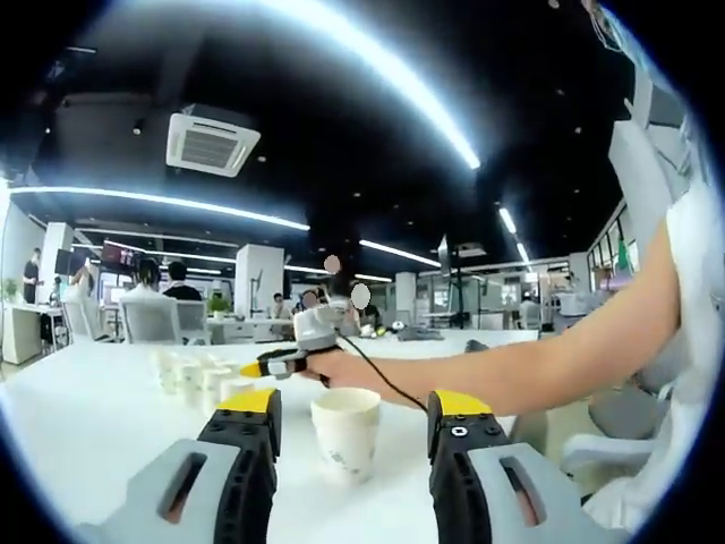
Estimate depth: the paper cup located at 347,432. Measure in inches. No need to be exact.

7

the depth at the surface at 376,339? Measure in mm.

1404

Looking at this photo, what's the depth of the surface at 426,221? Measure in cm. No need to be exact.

420

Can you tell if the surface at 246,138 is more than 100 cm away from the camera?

yes

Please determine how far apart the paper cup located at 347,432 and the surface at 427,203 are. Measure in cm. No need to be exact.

384

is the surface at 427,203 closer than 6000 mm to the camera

yes

